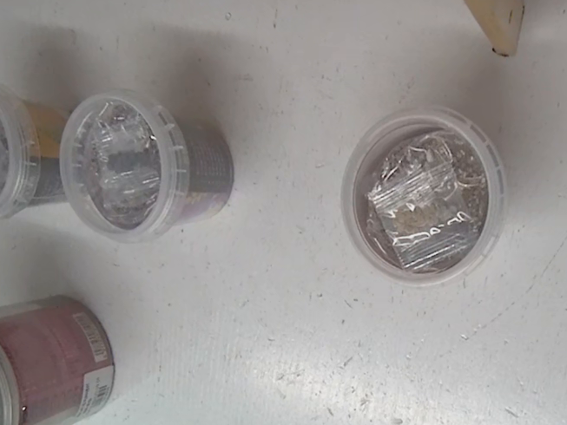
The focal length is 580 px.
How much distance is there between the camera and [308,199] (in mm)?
324

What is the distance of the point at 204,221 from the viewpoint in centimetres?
35.5

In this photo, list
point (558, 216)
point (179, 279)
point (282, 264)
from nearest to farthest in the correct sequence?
1. point (558, 216)
2. point (282, 264)
3. point (179, 279)

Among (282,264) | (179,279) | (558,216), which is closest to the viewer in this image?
(558,216)

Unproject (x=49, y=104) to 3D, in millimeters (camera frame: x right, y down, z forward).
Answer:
(-144, -60, 403)

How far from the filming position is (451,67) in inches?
11.34

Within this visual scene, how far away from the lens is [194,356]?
362 millimetres

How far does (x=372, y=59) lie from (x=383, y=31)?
0.043 ft

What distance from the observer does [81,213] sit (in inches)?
12.17

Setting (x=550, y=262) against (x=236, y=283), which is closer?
(x=550, y=262)

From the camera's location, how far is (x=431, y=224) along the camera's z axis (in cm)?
23.5

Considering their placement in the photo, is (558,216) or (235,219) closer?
(558,216)

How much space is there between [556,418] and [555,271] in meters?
0.07

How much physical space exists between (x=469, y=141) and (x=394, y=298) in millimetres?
105

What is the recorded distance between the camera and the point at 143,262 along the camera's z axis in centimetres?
37.5

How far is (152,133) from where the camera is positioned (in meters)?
0.30

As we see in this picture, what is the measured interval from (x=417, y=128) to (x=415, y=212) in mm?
32

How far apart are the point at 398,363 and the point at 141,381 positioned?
0.570 ft

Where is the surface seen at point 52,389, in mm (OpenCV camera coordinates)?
(-132, 98, 346)

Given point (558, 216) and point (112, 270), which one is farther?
point (112, 270)

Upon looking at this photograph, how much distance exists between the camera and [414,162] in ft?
0.78

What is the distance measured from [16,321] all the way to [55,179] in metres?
0.08

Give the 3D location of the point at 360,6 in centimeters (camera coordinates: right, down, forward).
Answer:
(4.2, -9.5, 30.8)
